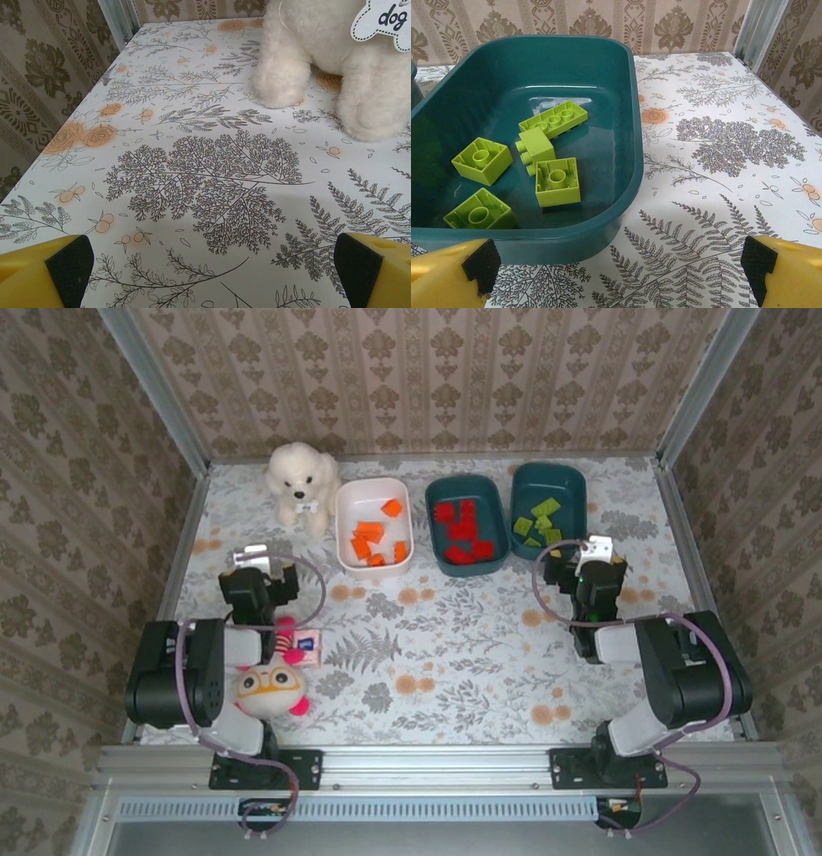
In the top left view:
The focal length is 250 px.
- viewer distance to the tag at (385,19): 0.147 meters
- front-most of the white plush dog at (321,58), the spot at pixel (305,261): The spot at pixel (305,261)
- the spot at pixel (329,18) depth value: 0.162 meters
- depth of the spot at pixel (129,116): 0.257 meters
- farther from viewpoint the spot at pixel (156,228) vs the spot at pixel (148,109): The spot at pixel (148,109)
